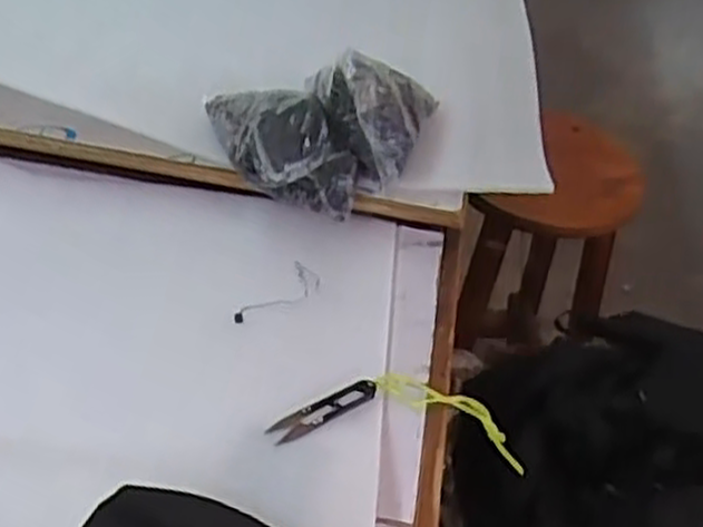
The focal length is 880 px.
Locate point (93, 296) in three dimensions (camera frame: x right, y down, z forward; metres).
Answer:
(-0.229, 0.030, 0.775)

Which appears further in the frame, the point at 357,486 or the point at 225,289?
the point at 225,289

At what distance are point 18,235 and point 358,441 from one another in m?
0.36

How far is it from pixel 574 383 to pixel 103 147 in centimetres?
53.7

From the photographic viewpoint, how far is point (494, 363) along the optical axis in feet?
3.23

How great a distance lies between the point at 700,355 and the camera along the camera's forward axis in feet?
2.99

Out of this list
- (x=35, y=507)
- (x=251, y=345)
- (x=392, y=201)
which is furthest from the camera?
(x=392, y=201)

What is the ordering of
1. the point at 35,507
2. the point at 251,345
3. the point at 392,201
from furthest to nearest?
the point at 392,201
the point at 251,345
the point at 35,507

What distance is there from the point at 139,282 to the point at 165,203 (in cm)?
9.8

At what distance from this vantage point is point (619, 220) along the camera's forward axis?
1.27m

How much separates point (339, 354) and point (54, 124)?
371 millimetres

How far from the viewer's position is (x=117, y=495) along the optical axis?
1.910 feet

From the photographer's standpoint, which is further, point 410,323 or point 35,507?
point 410,323

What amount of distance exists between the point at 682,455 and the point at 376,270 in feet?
1.05

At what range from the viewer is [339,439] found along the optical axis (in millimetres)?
694

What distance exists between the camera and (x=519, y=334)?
1.75m

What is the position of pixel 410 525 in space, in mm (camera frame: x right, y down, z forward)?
(44, 194, 656)

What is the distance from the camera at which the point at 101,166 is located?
0.88 m

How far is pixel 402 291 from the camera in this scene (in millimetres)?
845

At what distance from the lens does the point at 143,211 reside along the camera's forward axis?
2.744 feet

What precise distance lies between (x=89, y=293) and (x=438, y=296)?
0.33m

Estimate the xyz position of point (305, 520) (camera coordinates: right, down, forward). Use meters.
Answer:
(-0.032, 0.177, 0.608)

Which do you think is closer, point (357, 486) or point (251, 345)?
point (357, 486)
